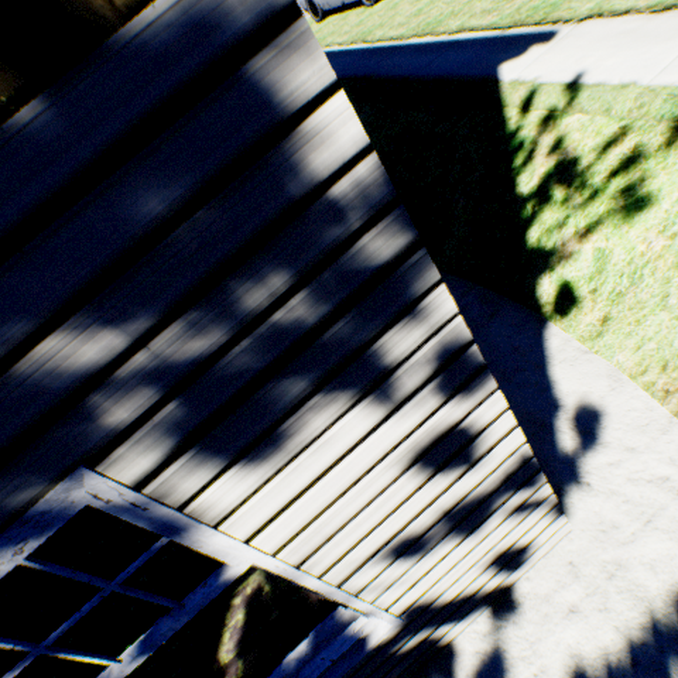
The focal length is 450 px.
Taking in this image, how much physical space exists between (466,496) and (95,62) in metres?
2.15

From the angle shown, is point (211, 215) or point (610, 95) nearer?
point (211, 215)

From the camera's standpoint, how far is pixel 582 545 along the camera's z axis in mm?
2905

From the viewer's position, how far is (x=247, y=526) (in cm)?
166

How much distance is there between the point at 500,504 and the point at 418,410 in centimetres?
107

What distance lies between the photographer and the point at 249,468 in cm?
154

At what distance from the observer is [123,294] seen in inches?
45.2

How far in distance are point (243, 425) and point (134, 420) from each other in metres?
0.31

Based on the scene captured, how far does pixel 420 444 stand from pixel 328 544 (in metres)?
0.59

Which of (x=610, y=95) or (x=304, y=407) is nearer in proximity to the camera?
(x=304, y=407)

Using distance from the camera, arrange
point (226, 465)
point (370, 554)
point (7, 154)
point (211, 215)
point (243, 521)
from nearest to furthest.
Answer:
point (7, 154), point (211, 215), point (226, 465), point (243, 521), point (370, 554)

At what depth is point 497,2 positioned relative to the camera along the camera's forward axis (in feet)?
24.2

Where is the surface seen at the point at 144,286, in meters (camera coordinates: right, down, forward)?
(-0.47, -0.12, 1.16)

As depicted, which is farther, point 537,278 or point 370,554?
point 537,278

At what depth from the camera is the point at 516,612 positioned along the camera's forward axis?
2870 mm

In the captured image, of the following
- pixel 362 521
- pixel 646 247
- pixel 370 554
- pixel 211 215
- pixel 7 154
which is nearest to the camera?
pixel 7 154

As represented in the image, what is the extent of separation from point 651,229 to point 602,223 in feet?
1.41

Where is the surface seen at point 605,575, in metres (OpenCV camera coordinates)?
(1.75, 1.55, 2.73)

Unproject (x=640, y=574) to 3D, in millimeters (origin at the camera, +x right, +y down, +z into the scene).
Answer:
(1920, 1499, 2629)

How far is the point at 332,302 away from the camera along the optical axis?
1.39 metres

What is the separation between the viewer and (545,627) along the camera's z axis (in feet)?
8.94

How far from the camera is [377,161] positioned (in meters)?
1.26

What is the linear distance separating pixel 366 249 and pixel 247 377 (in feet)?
1.72
